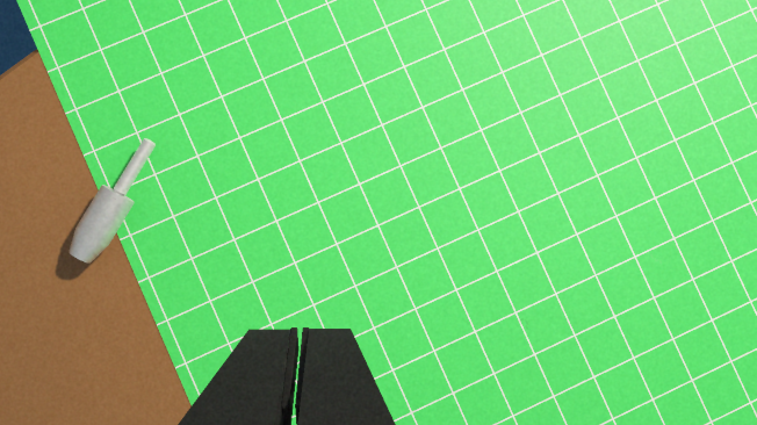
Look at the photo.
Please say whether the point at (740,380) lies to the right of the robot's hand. yes
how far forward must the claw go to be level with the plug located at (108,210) 8.1cm
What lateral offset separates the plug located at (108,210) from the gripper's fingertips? 6.1cm left
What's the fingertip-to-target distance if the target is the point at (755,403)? 17.3cm
